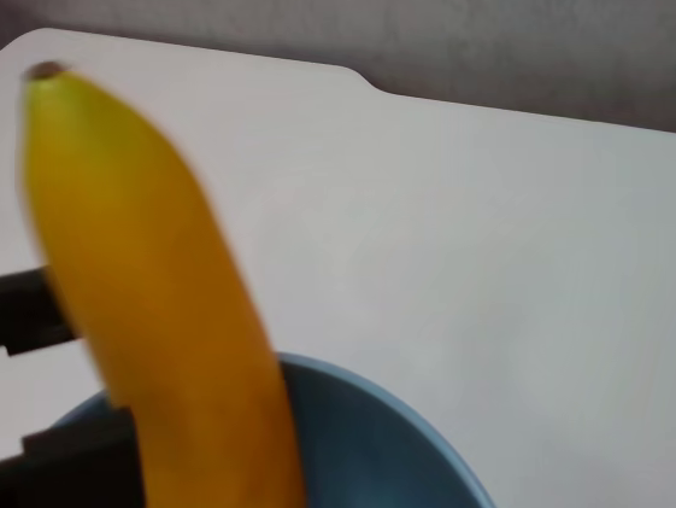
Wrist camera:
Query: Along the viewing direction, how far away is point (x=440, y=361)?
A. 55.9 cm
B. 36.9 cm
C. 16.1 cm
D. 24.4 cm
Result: B. 36.9 cm
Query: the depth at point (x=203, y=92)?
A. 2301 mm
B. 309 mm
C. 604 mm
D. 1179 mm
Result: C. 604 mm
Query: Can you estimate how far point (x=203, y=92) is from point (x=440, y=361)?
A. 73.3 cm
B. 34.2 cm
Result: B. 34.2 cm
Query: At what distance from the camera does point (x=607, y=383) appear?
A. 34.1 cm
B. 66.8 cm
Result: A. 34.1 cm
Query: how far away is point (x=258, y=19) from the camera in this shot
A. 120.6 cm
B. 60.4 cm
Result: B. 60.4 cm
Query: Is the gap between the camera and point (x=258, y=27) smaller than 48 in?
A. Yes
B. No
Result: A. Yes
